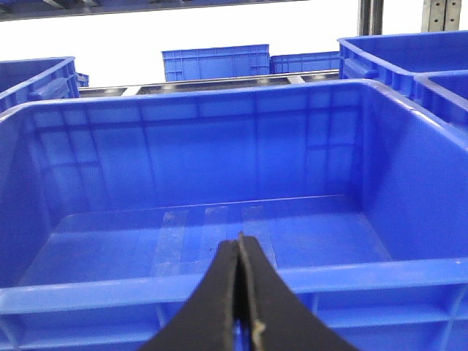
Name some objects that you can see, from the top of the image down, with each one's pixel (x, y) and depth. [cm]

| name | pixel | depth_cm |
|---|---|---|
| blue plastic bin | [247, 60] | 135.1 |
| blue plastic bin | [324, 61] | 163.4 |
| blue plastic bin | [394, 61] | 72.5 |
| blue plastic bin | [23, 81] | 72.2 |
| blue plastic bin | [445, 94] | 36.5 |
| blue plastic bin | [113, 211] | 48.6 |

